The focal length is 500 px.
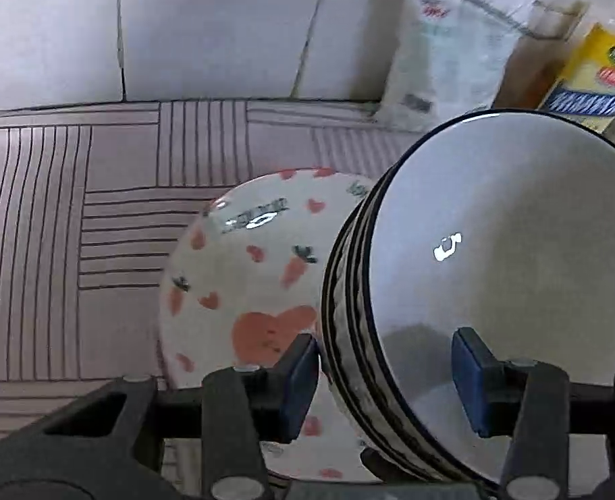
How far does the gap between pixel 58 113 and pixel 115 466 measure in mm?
389

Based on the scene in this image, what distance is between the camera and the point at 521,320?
162 millimetres

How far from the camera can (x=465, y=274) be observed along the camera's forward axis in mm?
161

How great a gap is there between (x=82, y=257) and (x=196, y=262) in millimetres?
93

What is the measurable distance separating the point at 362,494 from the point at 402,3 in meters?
0.39

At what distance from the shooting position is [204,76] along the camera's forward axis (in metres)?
0.39

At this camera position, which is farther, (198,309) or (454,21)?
(454,21)

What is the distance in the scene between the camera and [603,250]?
0.16 m

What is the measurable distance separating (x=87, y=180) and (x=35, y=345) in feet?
0.43

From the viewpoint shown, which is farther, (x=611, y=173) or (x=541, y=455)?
(x=611, y=173)

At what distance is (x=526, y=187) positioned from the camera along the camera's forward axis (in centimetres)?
15.8

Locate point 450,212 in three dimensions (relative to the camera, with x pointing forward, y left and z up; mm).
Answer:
(157, -45, 12)

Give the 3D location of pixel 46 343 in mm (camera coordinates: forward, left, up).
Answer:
(286, 167, -59)

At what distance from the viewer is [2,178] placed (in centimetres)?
33.8

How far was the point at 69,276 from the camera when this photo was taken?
12.34 inches

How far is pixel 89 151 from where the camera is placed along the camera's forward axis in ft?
1.20

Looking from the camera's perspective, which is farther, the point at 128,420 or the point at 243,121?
the point at 243,121

